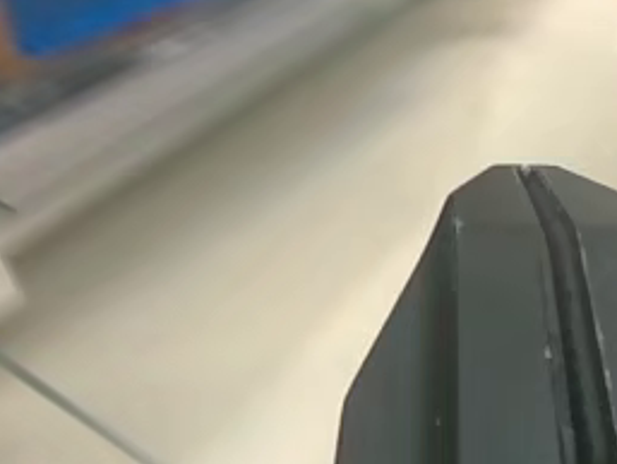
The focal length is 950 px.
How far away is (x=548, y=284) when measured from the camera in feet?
0.231

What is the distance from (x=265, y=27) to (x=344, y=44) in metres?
0.056

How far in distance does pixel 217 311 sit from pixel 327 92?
9.6 cm

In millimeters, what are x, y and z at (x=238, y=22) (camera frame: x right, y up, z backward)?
(-20, 60, -274)

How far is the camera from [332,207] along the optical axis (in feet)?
0.851

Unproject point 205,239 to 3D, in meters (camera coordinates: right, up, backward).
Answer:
(-0.026, -0.001, -0.251)

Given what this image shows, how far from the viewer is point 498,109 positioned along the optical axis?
0.295 meters

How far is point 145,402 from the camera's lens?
0.214 m

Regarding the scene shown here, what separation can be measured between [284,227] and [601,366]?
19.3cm

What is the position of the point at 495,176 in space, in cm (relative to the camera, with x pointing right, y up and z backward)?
(1.7, 0.5, -8.7)

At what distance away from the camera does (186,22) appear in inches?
10.67

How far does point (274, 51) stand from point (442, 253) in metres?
0.208

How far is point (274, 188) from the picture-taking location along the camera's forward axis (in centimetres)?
26.6

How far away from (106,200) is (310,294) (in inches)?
2.53

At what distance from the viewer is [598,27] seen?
1.097 ft

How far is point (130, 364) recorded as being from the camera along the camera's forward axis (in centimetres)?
22.2

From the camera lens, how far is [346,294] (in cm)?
23.6
